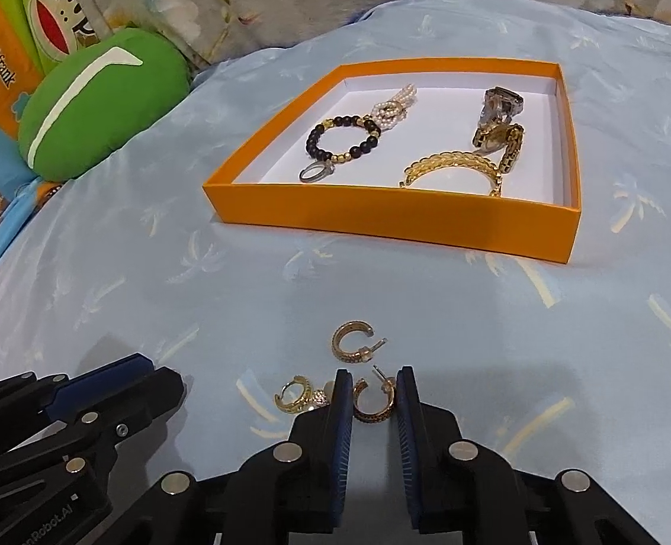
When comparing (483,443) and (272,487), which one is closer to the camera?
(272,487)

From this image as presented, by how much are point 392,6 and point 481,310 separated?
0.457m

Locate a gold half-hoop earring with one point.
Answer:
(374, 408)

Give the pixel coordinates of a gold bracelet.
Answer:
(454,167)

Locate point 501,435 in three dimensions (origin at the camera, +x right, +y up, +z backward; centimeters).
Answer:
(5.3, -5.3, -10.2)

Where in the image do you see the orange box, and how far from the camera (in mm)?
[392,220], 168 mm

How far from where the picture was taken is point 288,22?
1.545 feet

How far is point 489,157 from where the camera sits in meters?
0.208

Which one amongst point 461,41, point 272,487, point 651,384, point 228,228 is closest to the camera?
point 272,487

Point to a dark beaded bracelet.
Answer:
(344, 137)

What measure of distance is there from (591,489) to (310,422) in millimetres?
72

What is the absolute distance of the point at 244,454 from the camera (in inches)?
4.86

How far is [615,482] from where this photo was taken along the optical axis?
7.6 cm

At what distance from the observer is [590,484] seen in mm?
54

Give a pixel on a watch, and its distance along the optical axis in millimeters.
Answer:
[498,115], 212 millimeters

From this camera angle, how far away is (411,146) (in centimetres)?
23.7

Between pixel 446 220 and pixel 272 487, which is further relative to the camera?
pixel 446 220

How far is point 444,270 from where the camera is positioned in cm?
15.7

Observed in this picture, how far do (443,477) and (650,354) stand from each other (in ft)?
0.334

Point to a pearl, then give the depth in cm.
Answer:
[303,396], 13.4 cm

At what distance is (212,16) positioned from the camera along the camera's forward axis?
0.479 metres

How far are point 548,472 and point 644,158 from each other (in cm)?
21.3

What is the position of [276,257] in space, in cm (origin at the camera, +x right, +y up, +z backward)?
(-3.1, 0.8, -19.4)
